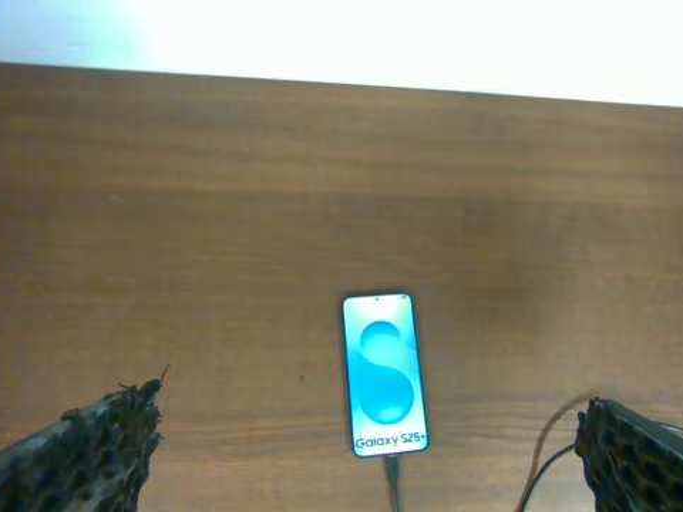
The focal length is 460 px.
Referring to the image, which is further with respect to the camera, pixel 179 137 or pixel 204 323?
pixel 179 137

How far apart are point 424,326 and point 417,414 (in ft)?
0.298

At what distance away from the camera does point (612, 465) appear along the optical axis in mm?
83

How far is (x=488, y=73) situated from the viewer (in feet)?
1.819

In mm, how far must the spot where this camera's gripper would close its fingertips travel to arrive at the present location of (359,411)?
382

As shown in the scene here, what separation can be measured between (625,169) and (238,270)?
1.619 ft

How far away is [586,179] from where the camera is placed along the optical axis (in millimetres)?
556

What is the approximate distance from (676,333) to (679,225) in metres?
0.140

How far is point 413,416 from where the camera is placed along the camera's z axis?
1.502ft

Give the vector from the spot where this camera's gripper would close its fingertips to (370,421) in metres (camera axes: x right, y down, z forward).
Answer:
(0.023, 0.130, 0.359)

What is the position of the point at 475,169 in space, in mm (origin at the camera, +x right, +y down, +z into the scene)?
(164, -105, 551)

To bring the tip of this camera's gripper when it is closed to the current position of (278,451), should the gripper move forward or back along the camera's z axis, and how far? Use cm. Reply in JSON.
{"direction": "forward", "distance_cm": 35.4}

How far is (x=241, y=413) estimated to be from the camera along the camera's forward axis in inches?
18.02

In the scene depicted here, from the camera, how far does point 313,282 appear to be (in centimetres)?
50.0

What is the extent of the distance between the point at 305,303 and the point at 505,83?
0.373 meters

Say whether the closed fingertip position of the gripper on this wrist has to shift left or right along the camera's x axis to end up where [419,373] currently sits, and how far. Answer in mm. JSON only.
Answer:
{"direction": "right", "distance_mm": 74}

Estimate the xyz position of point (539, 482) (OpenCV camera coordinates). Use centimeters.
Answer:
(20.1, 23.0, 45.0)

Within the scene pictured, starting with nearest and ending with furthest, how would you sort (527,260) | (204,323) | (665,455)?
(665,455) < (204,323) < (527,260)

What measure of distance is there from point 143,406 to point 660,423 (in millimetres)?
561

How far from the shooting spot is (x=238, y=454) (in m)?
0.447

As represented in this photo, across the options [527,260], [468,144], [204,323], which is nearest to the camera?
[204,323]

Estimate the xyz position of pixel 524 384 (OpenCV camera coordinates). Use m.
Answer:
(0.195, 0.137, 0.479)

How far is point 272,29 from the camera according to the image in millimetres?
501

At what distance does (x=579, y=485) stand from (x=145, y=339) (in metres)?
0.464

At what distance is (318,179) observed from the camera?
536 millimetres

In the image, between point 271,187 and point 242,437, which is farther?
point 271,187

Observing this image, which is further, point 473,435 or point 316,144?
point 316,144
